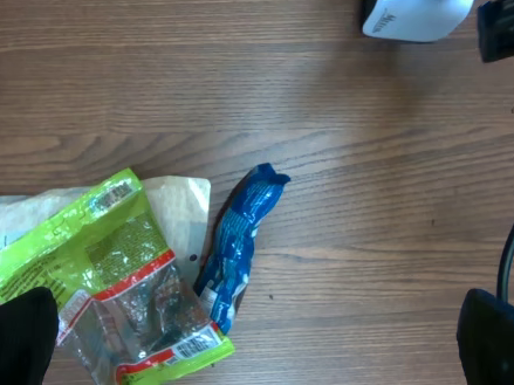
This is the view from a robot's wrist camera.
Next target the green packet at (139,332): what gripper-frame move gets the fingertips there?
Answer: 9.4 centimeters to the left, 18.6 centimeters down, 15.6 centimeters forward.
If the hand keeps moving straight where it points, how far until the fingertips are level with the blue packet at (257,193)?
Answer: 23.1 centimeters.
How big is the sideways gap from the hand to the blue packet at (257,193), and which way?
Answer: 0.4 centimeters to the right.
